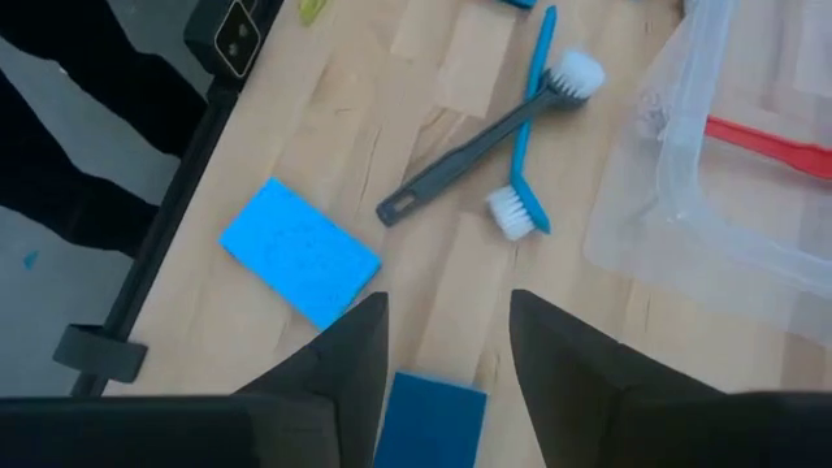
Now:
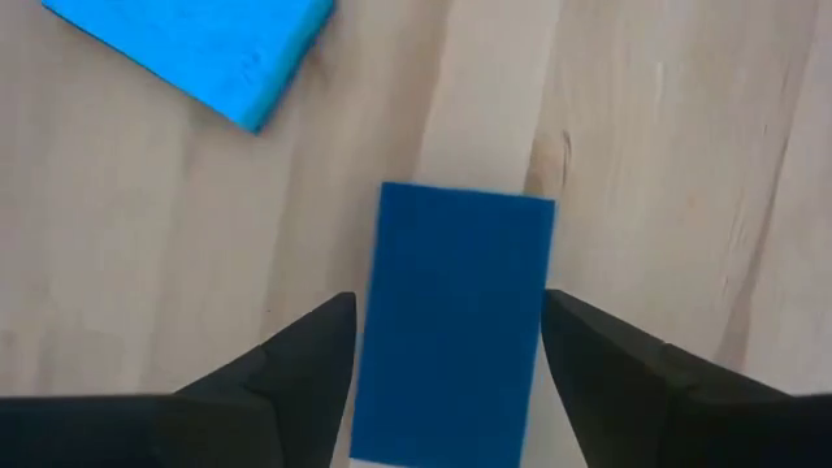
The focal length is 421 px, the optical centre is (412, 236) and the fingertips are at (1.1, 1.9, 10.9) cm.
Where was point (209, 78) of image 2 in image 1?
[308, 302]
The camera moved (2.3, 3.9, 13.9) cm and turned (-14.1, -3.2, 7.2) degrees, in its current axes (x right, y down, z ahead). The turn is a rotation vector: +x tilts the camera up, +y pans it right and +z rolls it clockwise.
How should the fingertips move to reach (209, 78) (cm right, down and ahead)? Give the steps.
In image 1: (308, 302)
Lens distortion: small
Corrected for the turn = (308, 302) rotated by (14.1, 3.2, -7.2) degrees = (336, 209)
Disparity in y = 209 - 78 = 131 px
Pixels from centre = 209 - 236 = -27 px
Depth = (focal length * move down - pixels from centre * move ahead) / disparity = (421 * 3.9 - (-27) * 13.9) / 131 = (1641.9 - (-375.3)) / 131 = 2017.2 / 131 = 15.4 cm
Right of the camera = (x - centre x) * depth / focal length = (209 - 412) * 15.4 / 421 = -7.4 cm
Down from the camera = (y - centre y) * depth / focal length = (78 - 236) * 15.4 / 421 = -5.8 cm
From the fingertips = (right, down, depth) - fingertips = (-7.4, -5.8, 15.4) - (1.1, 1.9, 10.9) = (-8.5, -7.7, 4.5) cm
Between the fingers? no
